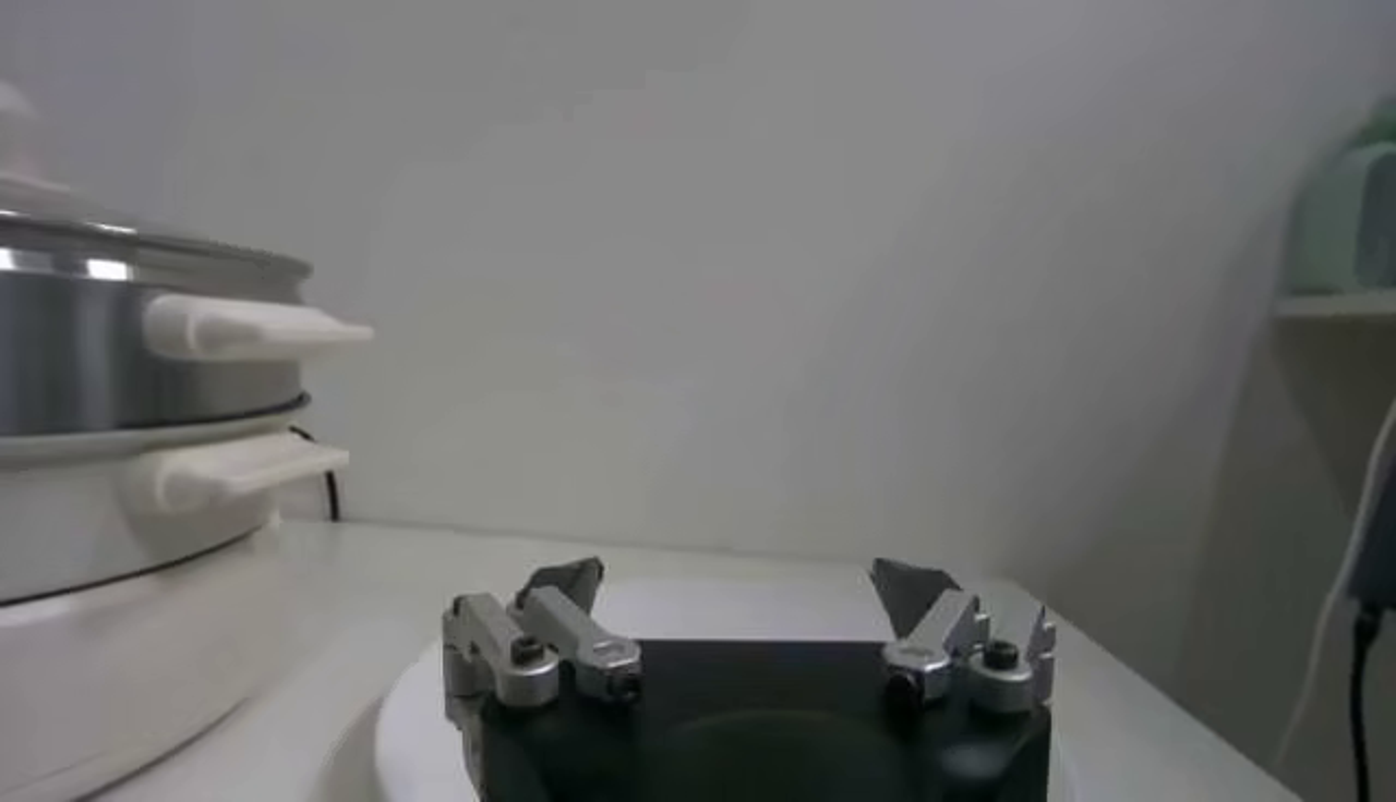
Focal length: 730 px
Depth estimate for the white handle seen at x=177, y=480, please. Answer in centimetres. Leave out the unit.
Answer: 26.7
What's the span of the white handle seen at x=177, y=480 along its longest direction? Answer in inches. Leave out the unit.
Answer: 3.6
